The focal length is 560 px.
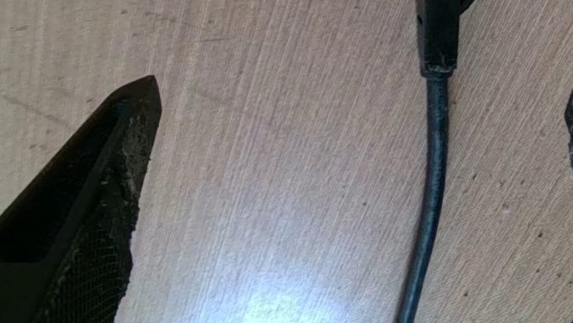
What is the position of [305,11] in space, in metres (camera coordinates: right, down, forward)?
(0.005, -0.037, 0.137)

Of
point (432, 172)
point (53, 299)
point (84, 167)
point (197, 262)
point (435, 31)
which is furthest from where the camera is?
point (197, 262)

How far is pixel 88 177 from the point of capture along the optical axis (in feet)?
0.29

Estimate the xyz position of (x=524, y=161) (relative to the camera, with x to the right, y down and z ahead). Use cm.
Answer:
(6.6, 0.0, 15.4)

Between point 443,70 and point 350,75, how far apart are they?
0.03 meters

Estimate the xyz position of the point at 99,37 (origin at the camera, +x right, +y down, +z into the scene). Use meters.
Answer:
(-0.049, -0.033, 0.149)

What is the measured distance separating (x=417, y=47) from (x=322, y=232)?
0.210 ft

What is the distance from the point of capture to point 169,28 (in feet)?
0.48

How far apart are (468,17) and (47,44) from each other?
110 mm

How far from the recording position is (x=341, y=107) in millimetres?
150

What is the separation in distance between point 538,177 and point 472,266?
0.04m

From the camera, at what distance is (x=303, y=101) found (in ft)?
0.49

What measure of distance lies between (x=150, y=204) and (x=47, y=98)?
0.04 meters

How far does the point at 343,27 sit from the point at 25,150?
10.2cm

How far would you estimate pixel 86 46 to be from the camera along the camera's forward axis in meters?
0.15

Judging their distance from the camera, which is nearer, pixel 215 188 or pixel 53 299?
pixel 53 299

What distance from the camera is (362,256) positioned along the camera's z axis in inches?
6.96

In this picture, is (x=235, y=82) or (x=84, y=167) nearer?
(x=84, y=167)

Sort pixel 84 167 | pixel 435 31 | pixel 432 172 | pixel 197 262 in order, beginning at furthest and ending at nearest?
1. pixel 197 262
2. pixel 432 172
3. pixel 435 31
4. pixel 84 167

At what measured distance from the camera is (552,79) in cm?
14.1

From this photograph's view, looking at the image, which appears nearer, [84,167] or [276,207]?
[84,167]

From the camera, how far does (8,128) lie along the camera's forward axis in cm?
16.8

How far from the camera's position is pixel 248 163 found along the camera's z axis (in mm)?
162
